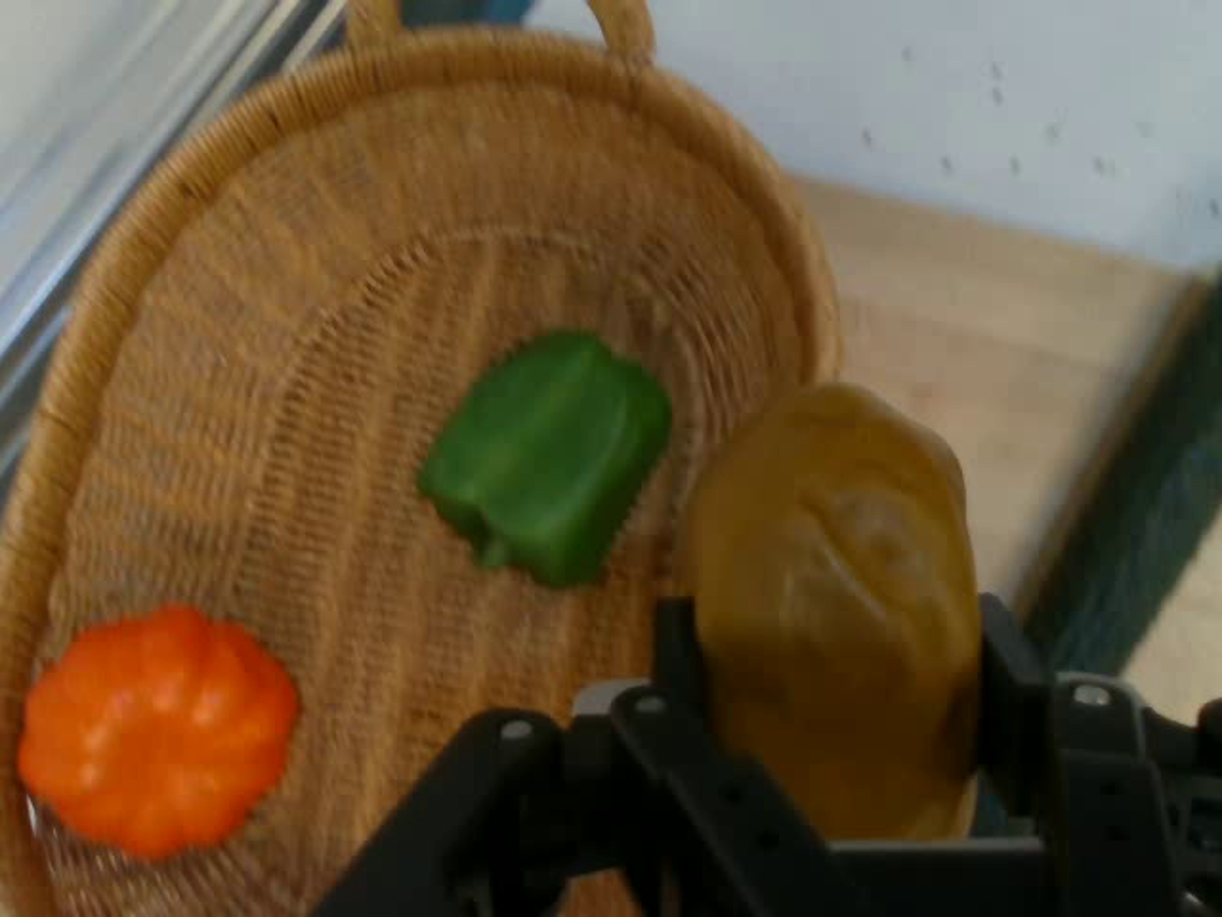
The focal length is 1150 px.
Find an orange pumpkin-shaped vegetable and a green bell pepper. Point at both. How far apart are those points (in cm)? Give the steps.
Orange pumpkin-shaped vegetable: at (153, 723), depth ≈ 36.0 cm
Green bell pepper: at (550, 453), depth ≈ 36.8 cm
Difference across the image ≈ 14.8 cm
Depth difference = 36.8 − 36.0 = 0.8 cm
Total distance = √(difference across the image² + depth difference²) = √(14.8² + 0.8²) = 14.8 cm
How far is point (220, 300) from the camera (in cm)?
44.9
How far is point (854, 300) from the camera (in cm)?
44.4
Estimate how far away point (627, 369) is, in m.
0.381
